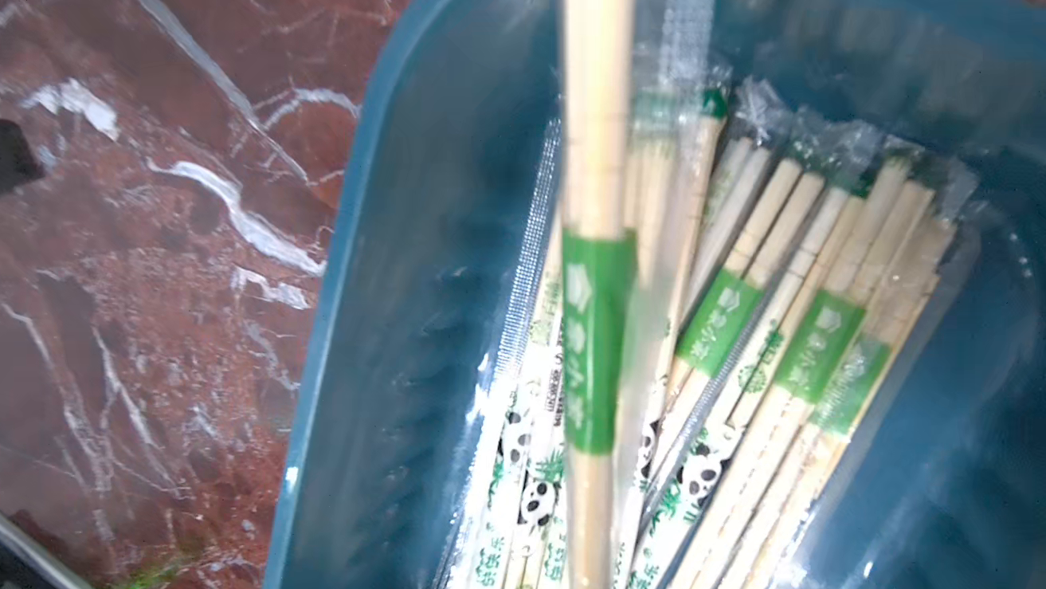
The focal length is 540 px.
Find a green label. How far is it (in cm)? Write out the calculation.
Position in the image: (597, 260)
Edges: (598, 240), (598, 453)
Size in the image = 453 − 240 = 213 px
True size ≈ 3.2 cm
Distance from the camera = focal length × true size / size in the image = 540 × 3.2 / 213 = 8.1 cm
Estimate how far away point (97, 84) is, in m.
0.210
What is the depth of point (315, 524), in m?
0.144
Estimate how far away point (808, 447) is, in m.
0.147
